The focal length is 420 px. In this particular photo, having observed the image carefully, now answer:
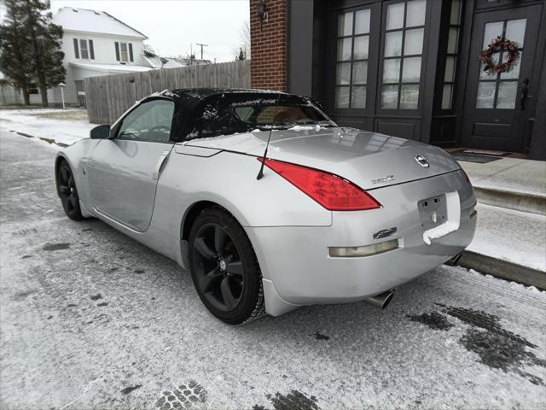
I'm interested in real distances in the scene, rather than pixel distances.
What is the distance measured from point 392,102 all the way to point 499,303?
228 inches

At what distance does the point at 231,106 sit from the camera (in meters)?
3.21

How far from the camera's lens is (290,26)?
8.73 m

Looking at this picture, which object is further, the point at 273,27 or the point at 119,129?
the point at 273,27

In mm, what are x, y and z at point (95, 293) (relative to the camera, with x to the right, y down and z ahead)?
(-1302, 646, 3104)

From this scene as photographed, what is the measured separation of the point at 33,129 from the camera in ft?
56.2

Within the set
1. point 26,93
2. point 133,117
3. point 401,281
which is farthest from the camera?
point 26,93

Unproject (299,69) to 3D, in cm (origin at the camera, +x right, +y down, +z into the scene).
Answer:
(54, -281, 882)

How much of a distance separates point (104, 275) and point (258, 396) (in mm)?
1920

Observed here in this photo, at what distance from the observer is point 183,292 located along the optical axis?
10.3ft

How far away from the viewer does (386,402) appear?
2.01 meters

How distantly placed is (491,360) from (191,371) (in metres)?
1.64

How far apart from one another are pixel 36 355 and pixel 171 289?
1005mm

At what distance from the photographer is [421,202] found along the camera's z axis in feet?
7.69

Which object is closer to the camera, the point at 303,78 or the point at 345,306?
the point at 345,306

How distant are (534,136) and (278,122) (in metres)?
5.56

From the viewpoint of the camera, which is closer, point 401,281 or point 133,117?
point 401,281

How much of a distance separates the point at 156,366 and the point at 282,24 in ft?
26.1

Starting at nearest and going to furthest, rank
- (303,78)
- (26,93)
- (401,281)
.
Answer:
(401,281) < (303,78) < (26,93)

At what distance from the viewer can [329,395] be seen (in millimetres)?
2051

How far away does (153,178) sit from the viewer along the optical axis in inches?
121

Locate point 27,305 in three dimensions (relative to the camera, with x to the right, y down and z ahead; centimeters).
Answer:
(-169, 69, 292)

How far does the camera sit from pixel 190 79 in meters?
12.3
